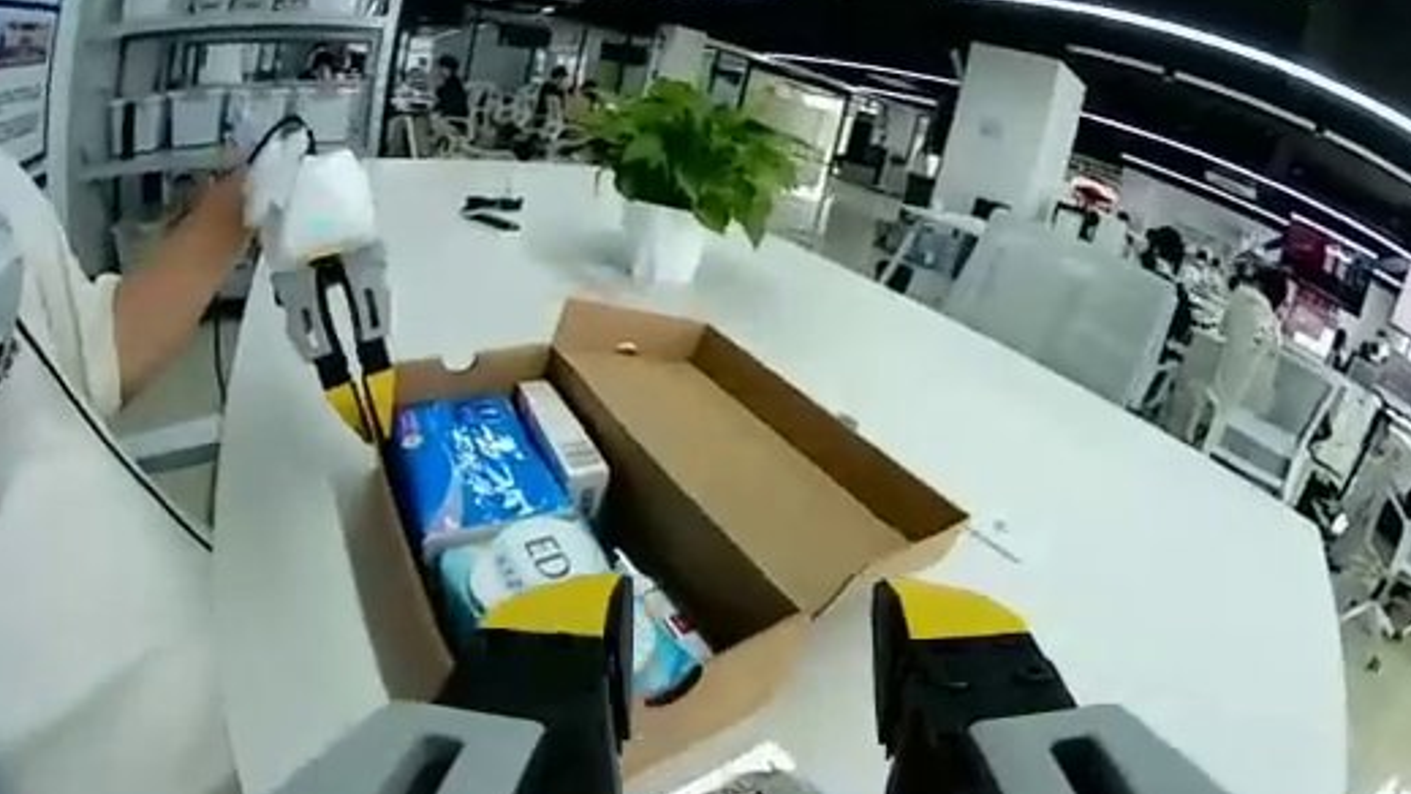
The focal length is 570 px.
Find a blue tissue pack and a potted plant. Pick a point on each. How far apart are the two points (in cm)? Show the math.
Blue tissue pack: pixel (466, 463), depth: about 32.4 cm
Potted plant: pixel (697, 164), depth: about 84.1 cm
Offset in the image plane: about 34.6 cm
Depth offset = 84.1 - 32.4 = 51.7 cm
Distance = sqrt(offset in the image plane^2 + depth offset^2) = sqrt(34.6^2 + 51.7^2) = 62.2 cm
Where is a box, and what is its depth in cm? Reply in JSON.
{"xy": [751, 501], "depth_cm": 33.3}
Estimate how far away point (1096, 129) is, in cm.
471.3
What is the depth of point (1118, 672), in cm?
30.8
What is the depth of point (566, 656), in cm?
7.6
